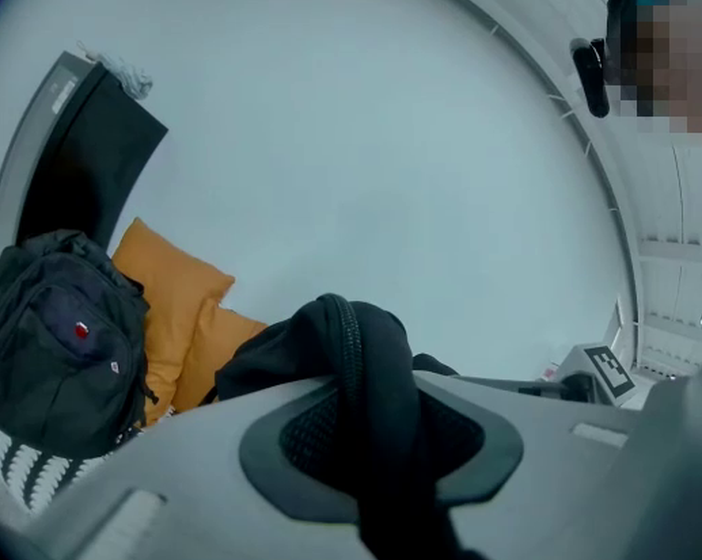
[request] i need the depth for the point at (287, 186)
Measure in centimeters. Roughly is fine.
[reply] 68
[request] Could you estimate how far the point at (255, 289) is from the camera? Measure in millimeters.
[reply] 708
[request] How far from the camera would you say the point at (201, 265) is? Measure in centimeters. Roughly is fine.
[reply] 59
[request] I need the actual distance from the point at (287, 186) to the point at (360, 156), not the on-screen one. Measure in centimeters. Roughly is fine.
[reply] 29
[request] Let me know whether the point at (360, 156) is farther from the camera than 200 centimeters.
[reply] no
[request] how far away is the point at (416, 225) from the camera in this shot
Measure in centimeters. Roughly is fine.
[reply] 77
